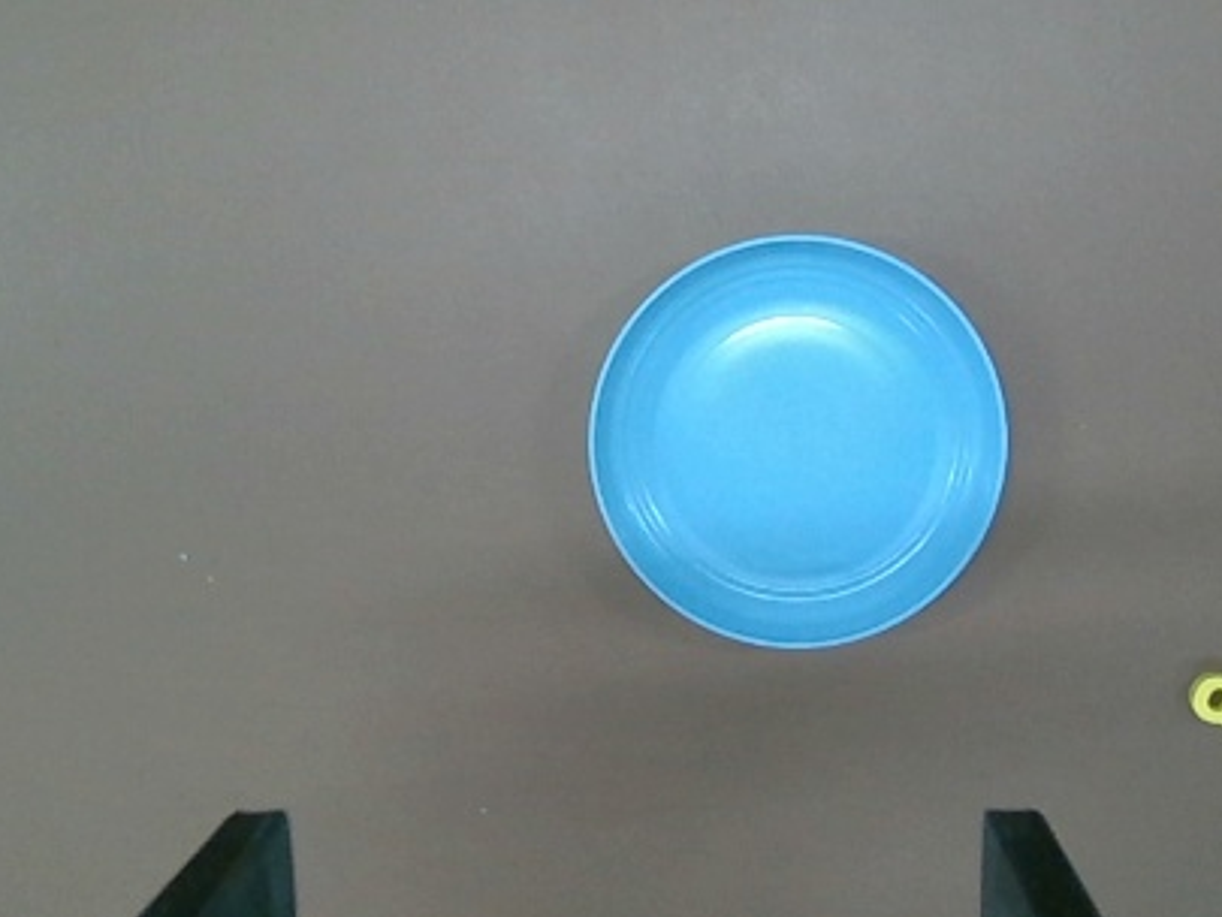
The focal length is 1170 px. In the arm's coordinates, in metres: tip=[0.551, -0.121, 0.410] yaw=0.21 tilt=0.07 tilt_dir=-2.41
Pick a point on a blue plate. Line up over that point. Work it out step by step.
Blue plate: pixel (801, 441)
Spot straight below the gripper: (745, 420)
Offset right in the picture: about 0.027 m
Offset up in the picture: about -0.011 m
Picture right, in the arm's axes = (cos(yaw), sin(yaw)) = (cos(0.21), sin(0.21)) = (0.978, 0.208)
Picture up, in the arm's axes = (-sin(yaw), cos(yaw)) = (-0.208, 0.978)
Move = offset right * picture right + offset up * picture up = 0.027 * (0.978, 0.208) + (-0.011) * (-0.208, 0.978) = (0.029, -0.005) m
New position = tip + move = (0.551, -0.121) + (0.029, -0.005) = (0.580, -0.126) m
Distance to move = sqrt(0.029^2 + (-0.005)^2) = 0.029 m
Lined up before moving (within 0.02 m)? 0.029 >= 0.02, so no
